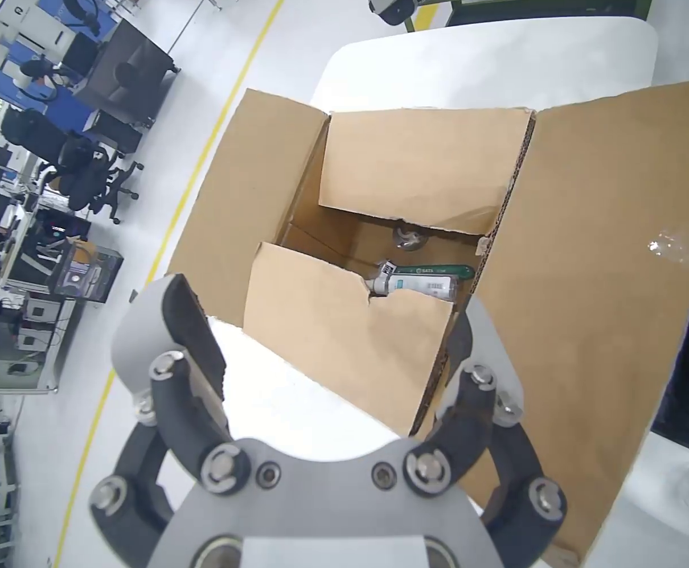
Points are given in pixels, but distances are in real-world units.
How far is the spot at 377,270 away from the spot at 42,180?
Around 3.62 metres.
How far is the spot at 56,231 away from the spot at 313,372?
Around 4.23 metres.
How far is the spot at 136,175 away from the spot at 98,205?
Around 0.49 metres.
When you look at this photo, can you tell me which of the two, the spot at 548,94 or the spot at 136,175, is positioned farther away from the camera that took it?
The spot at 136,175.
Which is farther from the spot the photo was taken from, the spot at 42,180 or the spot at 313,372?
The spot at 42,180.
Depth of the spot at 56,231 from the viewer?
Around 2.81 metres.
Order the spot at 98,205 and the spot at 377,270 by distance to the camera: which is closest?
The spot at 377,270.
